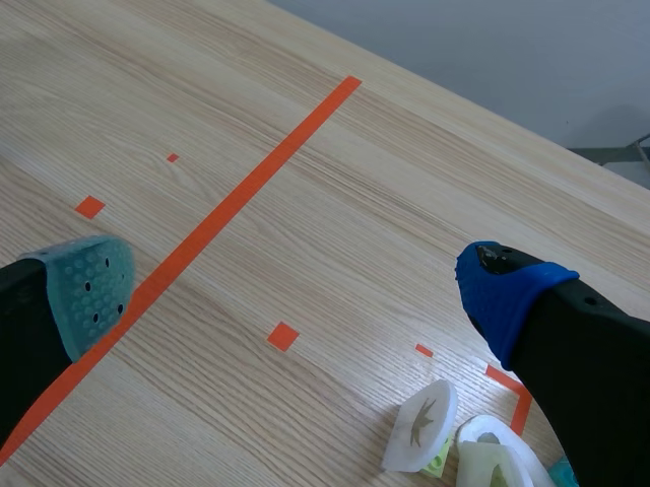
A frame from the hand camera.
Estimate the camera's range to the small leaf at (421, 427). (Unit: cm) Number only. 25.1
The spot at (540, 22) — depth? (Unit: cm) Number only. 102.3
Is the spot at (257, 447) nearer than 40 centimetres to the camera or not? Yes
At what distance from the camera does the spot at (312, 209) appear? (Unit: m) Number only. 0.398
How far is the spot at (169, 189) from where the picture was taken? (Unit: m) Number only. 0.386
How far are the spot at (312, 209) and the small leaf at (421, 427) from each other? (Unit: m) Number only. 0.224
